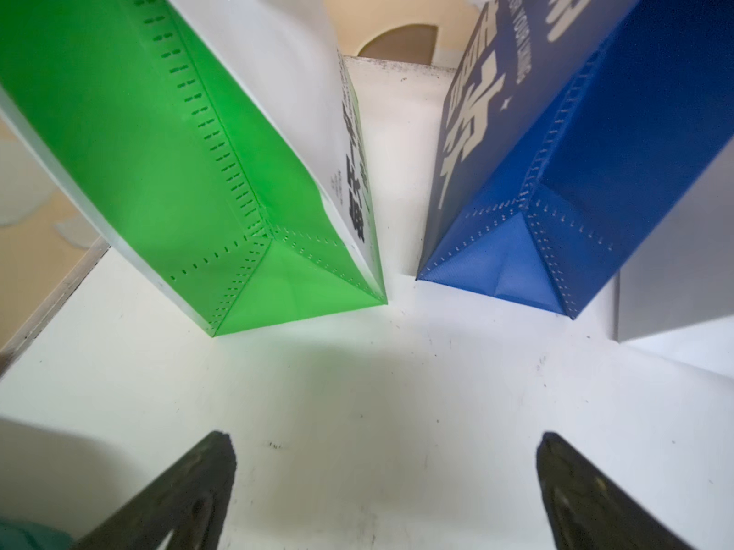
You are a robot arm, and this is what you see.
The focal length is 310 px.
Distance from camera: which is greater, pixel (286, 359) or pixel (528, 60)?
pixel (286, 359)
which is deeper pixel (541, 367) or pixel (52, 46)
pixel (541, 367)
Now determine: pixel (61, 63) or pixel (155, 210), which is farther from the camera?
pixel (155, 210)
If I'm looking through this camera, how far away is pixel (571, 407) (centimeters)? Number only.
16.1
